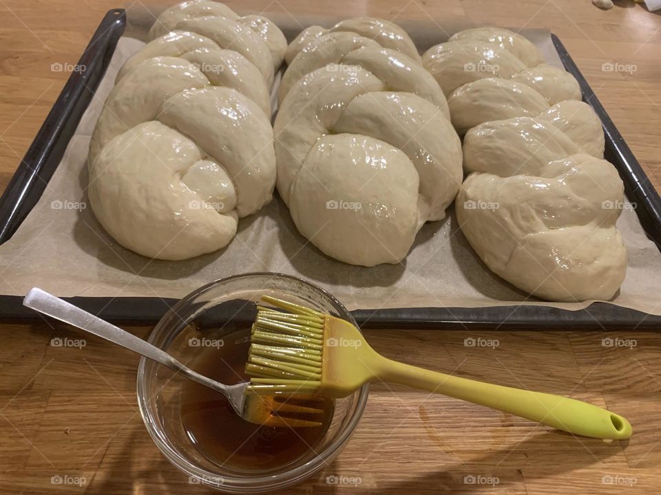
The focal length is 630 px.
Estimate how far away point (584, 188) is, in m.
0.474
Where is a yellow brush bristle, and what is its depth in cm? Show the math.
Pixel: (286, 349)
Edges: (279, 392), (292, 302)
Size in the image = √((292 − 279)² + (392 − 302)²) = 91 px
Physical size ≈ 4.8 cm
Depth = focal length × physical size / size in the image = 630 × 4.8 / 91 = 33.2 cm
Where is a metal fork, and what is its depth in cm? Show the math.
Pixel: (142, 347)
Edges: (27, 295), (316, 425)
Size in the image = √((316 − 27)² + (425 − 295)²) = 317 px
Physical size ≈ 16.8 cm
Depth = focal length × physical size / size in the image = 630 × 16.8 / 317 = 33.4 cm
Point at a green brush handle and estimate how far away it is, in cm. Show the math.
Pixel: (509, 401)
Edges: (371, 364), (629, 430)
Size in the image = √((629 − 371)² + (430 − 364)²) = 266 px
Physical size ≈ 14.7 cm
Depth = focal length × physical size / size in the image = 630 × 14.7 / 266 = 34.8 cm
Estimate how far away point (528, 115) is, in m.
0.519
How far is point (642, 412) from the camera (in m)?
0.406
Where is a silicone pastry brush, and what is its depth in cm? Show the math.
Pixel: (353, 365)
Edges: (251, 340), (628, 428)
Size in the image = √((628 − 251)² + (428 − 340)²) = 387 px
Physical size ≈ 20.9 cm
Depth = focal length × physical size / size in the image = 630 × 20.9 / 387 = 34.0 cm
